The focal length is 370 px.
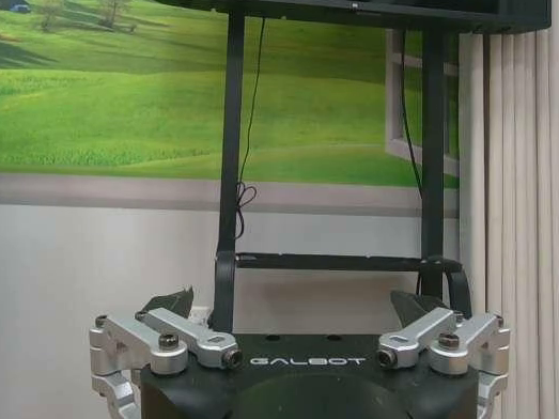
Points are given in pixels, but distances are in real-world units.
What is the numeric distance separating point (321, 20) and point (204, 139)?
371 mm

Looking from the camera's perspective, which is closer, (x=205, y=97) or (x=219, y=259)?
(x=219, y=259)

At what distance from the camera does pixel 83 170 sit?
2.802 ft

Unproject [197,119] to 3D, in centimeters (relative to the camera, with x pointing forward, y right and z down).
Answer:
(87.7, -19.9, -21.9)

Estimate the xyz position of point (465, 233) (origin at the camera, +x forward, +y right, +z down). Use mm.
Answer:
(852, 429, 55)

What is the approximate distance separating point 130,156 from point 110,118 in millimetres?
105

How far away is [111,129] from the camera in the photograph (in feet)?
2.83

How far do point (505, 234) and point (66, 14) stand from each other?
3.773 feet

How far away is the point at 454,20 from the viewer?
74.5cm

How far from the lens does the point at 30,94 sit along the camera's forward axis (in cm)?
84.9

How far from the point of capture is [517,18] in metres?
0.76

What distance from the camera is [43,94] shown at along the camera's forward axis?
85.1 centimetres

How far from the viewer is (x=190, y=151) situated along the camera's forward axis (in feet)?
2.87

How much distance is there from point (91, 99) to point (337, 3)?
1.973 feet

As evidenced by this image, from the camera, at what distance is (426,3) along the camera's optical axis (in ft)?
2.41

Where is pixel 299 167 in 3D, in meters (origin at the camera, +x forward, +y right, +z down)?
(0.892, 0.048, -0.104)

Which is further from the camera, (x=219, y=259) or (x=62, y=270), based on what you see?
(x=62, y=270)

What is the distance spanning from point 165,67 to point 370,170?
1.835 feet

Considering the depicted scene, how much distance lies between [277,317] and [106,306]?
1.313ft

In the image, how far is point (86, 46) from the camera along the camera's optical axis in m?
0.86
